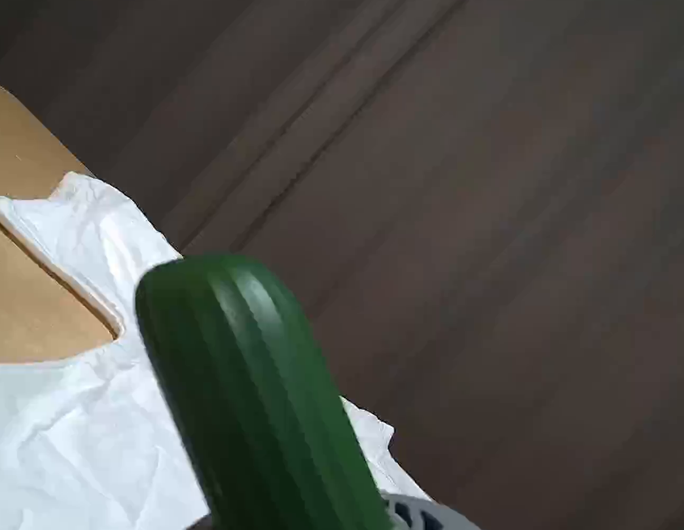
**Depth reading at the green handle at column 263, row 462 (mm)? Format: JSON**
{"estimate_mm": 83}

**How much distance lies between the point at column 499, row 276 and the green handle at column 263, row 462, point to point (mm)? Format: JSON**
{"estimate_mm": 1002}

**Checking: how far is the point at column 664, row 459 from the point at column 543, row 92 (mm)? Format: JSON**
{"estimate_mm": 778}

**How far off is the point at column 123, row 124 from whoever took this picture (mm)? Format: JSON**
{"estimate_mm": 1120}

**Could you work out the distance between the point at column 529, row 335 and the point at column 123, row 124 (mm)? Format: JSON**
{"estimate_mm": 965}

